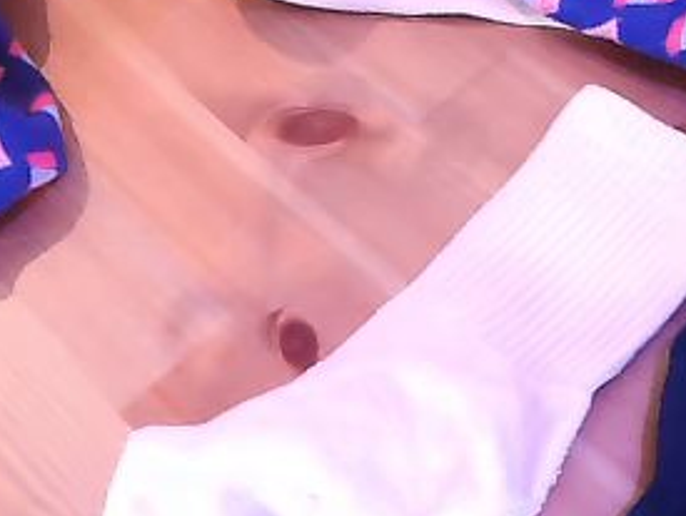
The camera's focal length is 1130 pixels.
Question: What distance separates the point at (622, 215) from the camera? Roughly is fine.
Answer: I'd estimate 0.35 metres.

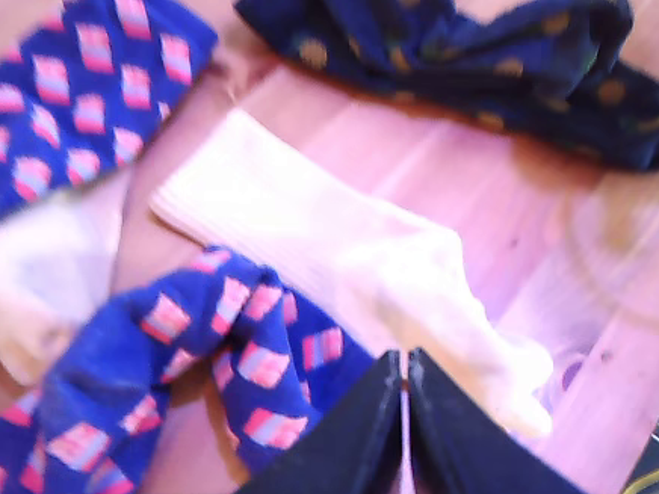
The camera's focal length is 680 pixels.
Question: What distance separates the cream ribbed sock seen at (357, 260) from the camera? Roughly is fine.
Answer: I'd estimate 0.34 metres.

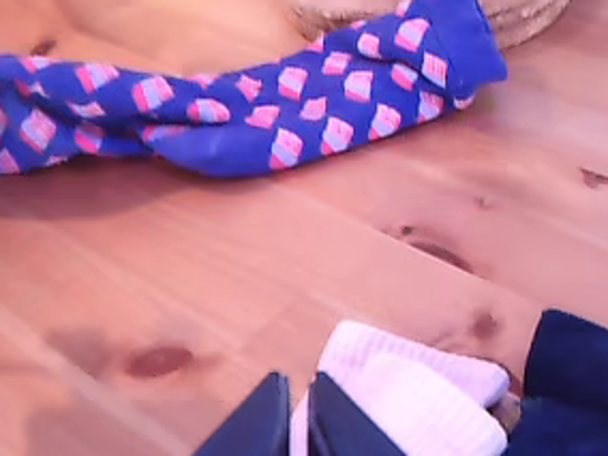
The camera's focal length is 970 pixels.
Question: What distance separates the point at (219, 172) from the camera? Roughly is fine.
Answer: I'd estimate 0.48 metres.

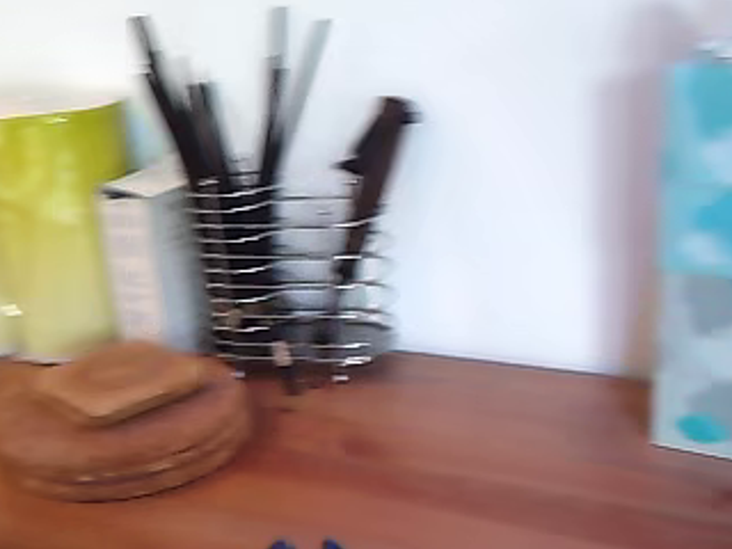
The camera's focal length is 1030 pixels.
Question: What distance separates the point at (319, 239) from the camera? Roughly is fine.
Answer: I'd estimate 0.82 metres.

